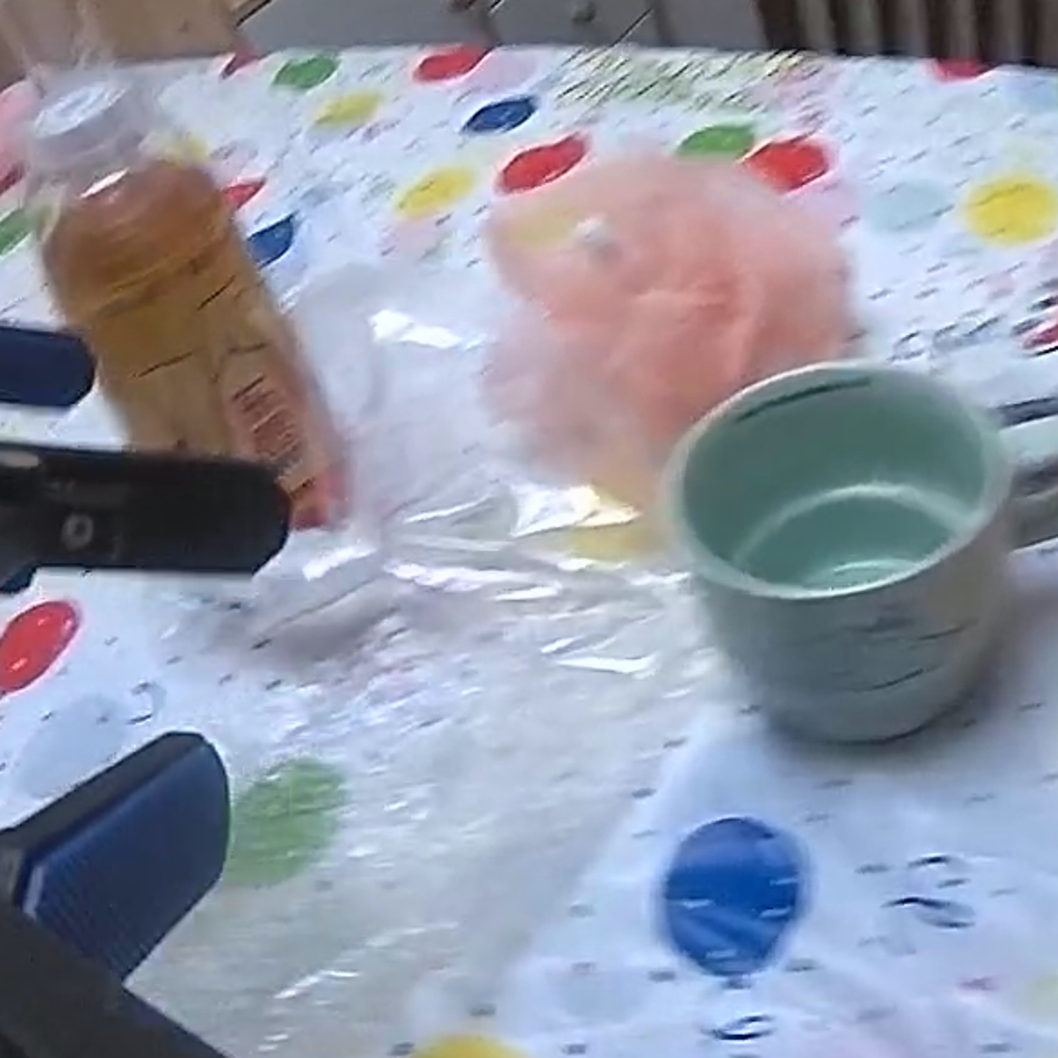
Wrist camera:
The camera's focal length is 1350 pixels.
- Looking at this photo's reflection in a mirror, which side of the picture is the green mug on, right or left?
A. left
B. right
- A. left
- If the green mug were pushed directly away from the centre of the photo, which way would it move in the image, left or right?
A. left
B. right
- B. right
